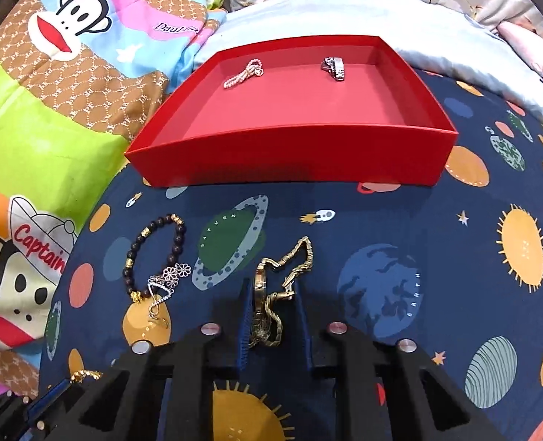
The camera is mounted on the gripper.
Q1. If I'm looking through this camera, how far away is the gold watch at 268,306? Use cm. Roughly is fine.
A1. 12 cm

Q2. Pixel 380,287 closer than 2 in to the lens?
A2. no

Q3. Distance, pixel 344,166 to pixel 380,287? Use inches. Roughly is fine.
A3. 3 in

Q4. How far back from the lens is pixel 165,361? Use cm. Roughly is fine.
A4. 6 cm

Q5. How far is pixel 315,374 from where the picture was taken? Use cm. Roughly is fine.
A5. 6 cm

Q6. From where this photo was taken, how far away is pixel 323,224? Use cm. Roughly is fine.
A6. 14 cm

